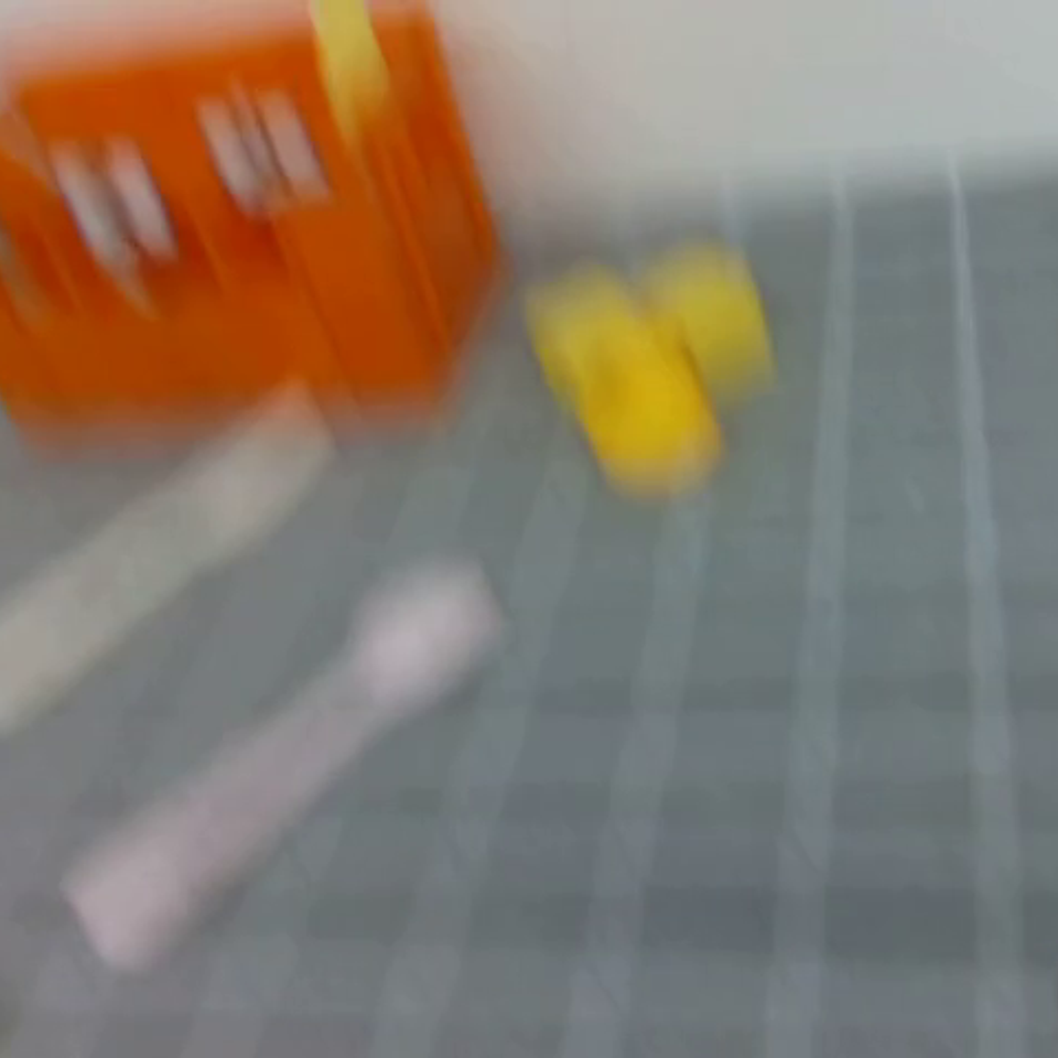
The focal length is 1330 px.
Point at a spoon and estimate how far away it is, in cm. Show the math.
Position in the image: (294, 761)
Opposite edges: (86, 938), (483, 579)
Size in the image = sqrt((483 - 86)^2 + (938 - 579)^2) = 535 px
Physical size: about 16.2 cm
Distance from the camera = focal length * physical size / size in the image = 1330 * 16.2 / 535 = 40.3 cm
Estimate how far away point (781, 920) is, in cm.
34.9
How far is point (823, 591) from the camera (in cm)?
42.8
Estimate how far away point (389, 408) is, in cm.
53.5
